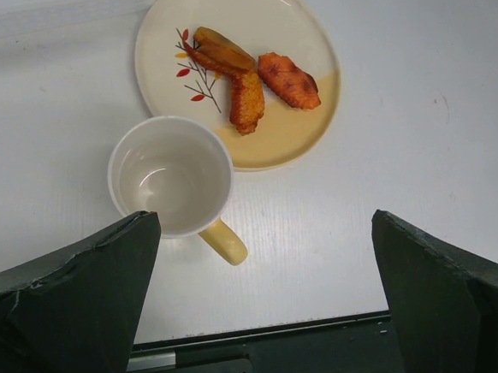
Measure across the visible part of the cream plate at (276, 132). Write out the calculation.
Real size ≈ 20.8 cm
Edge pixels: (152, 7), (328, 123)
Size in pixels = √((328 − 152)² + (123 − 7)²) = 211 px
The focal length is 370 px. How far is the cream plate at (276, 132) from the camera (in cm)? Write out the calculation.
Depth = focal length × real size / size in pixels = 370 × 20.8 / 211 = 36.5 cm
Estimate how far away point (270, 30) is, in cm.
38.8
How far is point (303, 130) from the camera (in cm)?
37.9
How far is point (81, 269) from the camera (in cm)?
9.0
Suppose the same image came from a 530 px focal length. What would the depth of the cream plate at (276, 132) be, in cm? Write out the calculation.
Depth = focal length × real size / size in pixels = 530 × 20.8 / 211 = 52.2 cm
